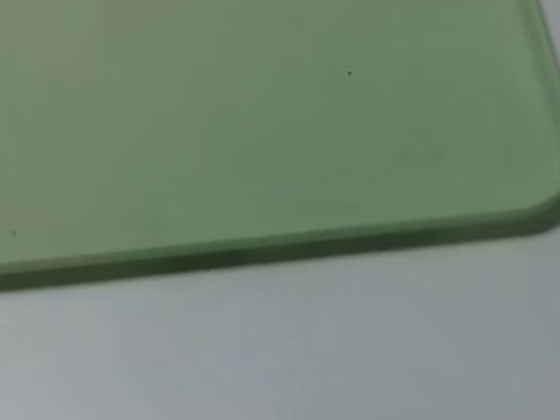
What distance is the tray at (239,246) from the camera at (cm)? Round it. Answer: 42 centimetres
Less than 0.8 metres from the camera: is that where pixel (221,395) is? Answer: yep
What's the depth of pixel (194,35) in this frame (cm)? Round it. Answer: 48 centimetres
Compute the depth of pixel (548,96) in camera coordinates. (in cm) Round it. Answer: 46 centimetres
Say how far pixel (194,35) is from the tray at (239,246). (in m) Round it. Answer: 0.11 metres
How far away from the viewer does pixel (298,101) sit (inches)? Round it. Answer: 18 inches
